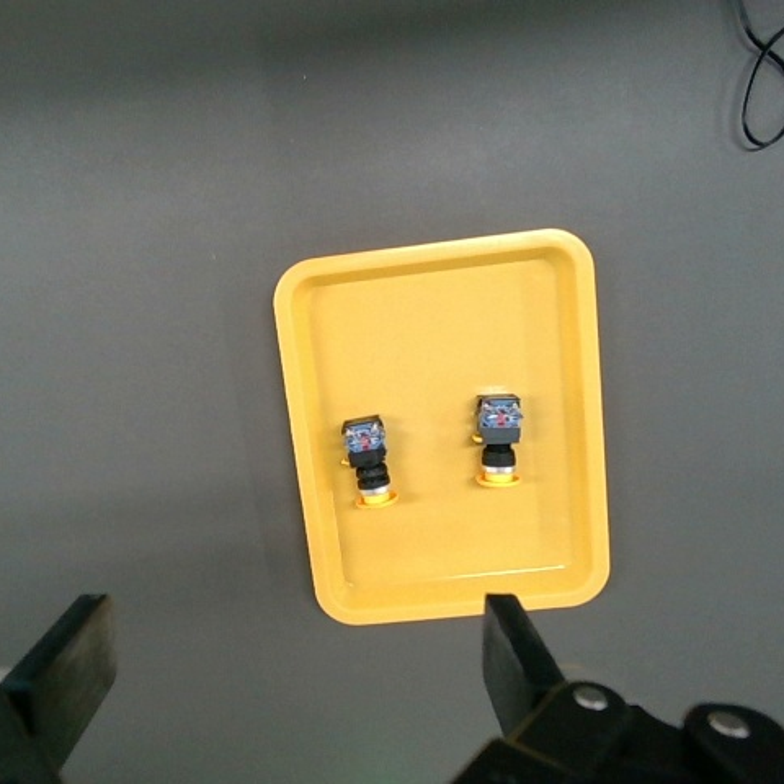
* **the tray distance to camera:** 55 cm.
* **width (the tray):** 27 cm.
